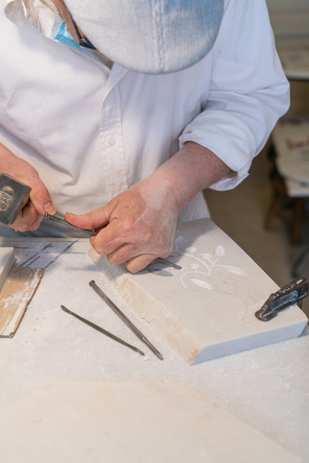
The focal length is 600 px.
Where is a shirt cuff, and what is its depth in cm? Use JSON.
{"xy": [223, 142], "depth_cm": 96.2}
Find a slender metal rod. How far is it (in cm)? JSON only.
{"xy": [102, 330], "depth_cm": 82.3}
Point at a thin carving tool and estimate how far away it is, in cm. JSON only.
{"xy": [96, 233], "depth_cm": 91.3}
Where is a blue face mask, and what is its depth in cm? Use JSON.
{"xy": [64, 33], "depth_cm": 83.9}
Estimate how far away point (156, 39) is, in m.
0.696
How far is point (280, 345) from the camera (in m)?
0.813
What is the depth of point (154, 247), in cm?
88.3
